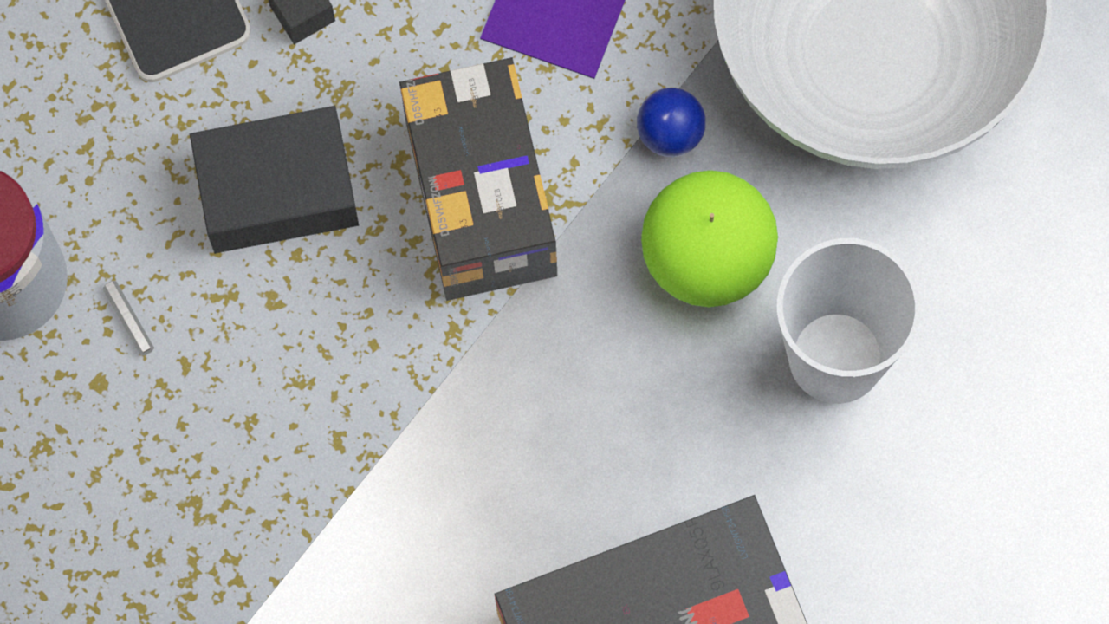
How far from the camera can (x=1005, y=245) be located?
6.889 feet

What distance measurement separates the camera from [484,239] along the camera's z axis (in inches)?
79.84

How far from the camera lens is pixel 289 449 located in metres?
2.071

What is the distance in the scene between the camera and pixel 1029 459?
6.777ft

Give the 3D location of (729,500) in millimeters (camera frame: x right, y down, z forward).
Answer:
(100, 108, 2062)

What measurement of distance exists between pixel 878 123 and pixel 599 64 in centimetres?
16.8

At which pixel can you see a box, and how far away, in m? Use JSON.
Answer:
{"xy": [479, 178], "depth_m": 2.037}

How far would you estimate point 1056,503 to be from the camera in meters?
2.058

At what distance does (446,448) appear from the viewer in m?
2.072

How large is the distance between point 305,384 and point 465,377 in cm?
9.3

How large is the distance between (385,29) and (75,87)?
0.611 ft

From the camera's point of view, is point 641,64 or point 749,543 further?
point 641,64

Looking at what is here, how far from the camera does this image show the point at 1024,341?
6.838 ft

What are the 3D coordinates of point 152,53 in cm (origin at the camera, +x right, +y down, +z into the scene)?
(-23.7, -15.3, 212.8)

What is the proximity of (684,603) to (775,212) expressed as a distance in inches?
10.14

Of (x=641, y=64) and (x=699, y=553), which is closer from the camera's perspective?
(x=699, y=553)

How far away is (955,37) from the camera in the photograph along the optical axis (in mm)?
2127
